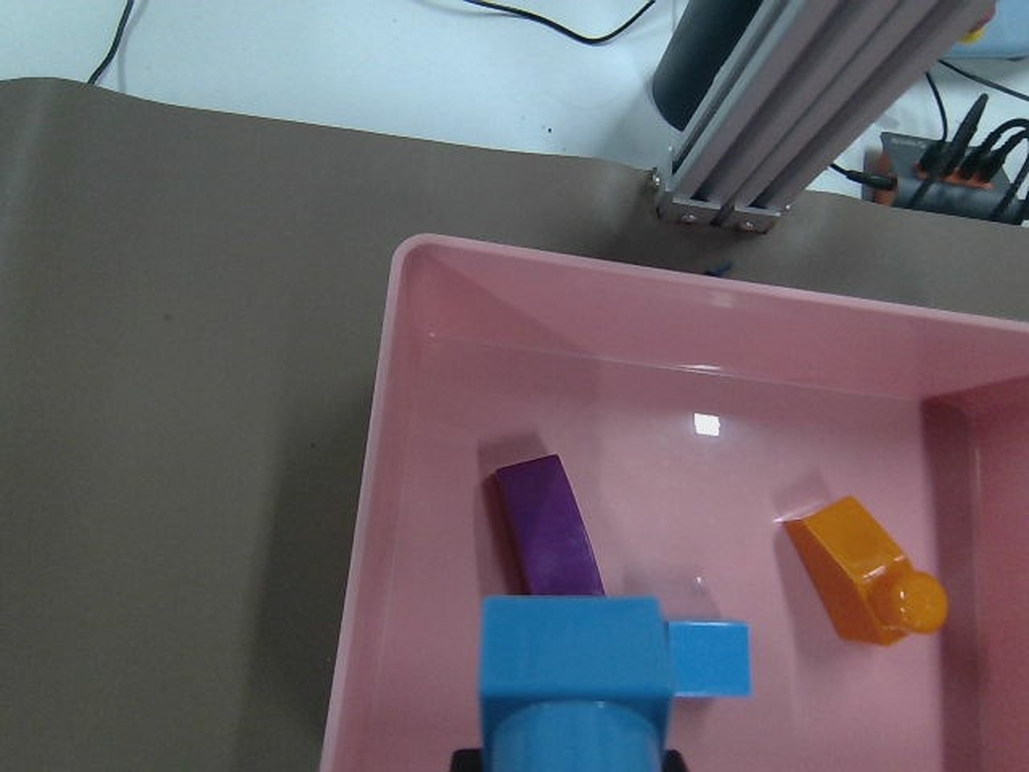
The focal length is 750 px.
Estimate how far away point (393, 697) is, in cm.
34.6
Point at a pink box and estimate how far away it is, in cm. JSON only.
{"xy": [709, 409], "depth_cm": 39.7}
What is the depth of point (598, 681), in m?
0.136
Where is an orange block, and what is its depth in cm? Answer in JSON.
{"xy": [877, 599], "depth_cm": 33.8}
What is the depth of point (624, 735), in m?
0.132
